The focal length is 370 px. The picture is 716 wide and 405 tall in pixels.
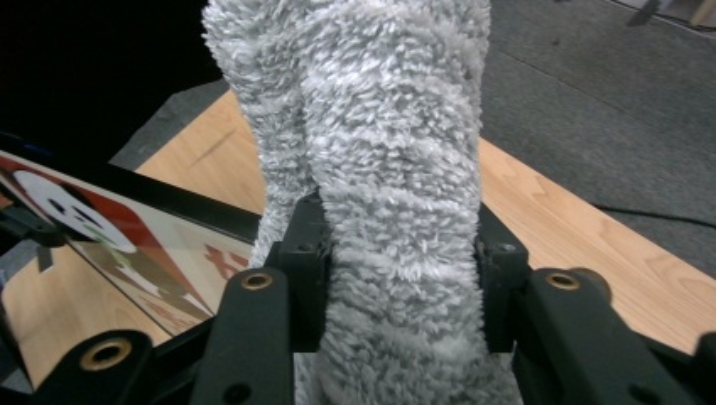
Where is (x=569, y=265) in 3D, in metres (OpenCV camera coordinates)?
(0.215, 0.064, 0.369)

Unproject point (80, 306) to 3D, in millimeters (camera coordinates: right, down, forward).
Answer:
(-363, 137, 478)

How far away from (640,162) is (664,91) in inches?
10.59

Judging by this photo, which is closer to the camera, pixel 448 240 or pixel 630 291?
pixel 448 240

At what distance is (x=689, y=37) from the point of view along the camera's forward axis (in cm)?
117.5

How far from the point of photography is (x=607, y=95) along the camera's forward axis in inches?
45.49

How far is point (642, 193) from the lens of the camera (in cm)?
101.2

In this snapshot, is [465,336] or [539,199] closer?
[465,336]

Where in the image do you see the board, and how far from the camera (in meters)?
(110,228), 0.207 meters

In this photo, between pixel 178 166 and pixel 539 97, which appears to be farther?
pixel 539 97

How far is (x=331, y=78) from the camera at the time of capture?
8.0cm

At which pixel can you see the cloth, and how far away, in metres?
[389,169], 0.077 metres

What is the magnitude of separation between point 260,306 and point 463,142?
53 millimetres

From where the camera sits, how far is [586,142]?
1.104 m

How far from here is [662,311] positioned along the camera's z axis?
33.5cm

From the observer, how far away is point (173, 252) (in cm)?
18.2

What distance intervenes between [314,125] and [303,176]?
1.7 centimetres

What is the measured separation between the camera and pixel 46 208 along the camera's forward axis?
0.781 feet

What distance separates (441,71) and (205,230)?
0.352 feet
